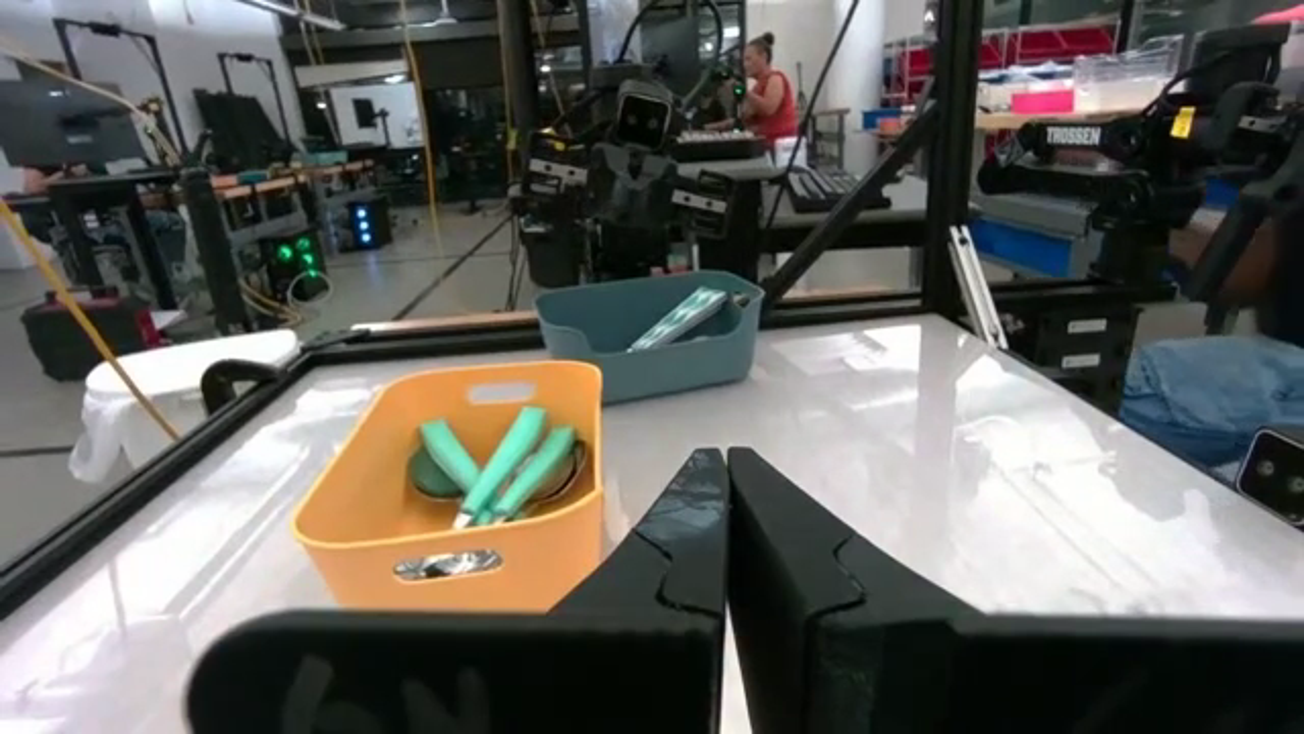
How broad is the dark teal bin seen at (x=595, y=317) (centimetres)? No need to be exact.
19 centimetres
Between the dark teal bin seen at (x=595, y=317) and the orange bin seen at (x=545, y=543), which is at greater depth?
the dark teal bin
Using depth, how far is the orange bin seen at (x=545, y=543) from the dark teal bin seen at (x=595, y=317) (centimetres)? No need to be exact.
42 centimetres
